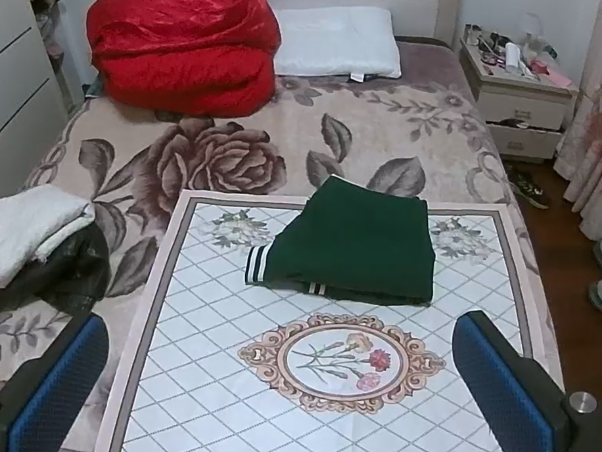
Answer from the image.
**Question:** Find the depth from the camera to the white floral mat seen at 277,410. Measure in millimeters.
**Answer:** 598 millimeters

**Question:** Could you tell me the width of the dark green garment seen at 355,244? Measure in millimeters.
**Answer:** 306 millimeters

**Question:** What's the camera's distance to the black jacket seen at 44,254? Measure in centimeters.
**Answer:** 77.1 centimeters

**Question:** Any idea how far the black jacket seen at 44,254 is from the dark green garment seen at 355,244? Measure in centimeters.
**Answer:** 64.4 centimeters

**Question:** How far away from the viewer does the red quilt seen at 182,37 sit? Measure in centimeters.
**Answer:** 111.9 centimeters

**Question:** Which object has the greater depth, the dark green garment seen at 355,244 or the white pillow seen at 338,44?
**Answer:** the white pillow

